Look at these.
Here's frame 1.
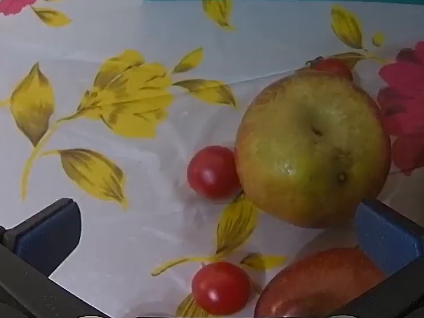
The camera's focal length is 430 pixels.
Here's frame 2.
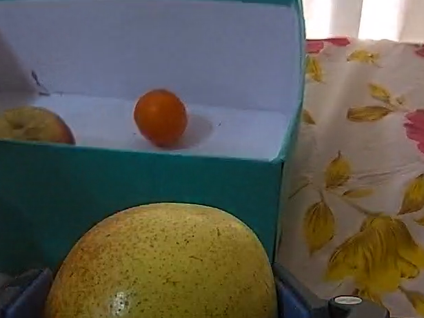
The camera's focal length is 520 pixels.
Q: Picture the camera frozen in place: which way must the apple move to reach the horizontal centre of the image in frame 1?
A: left
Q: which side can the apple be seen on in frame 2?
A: left
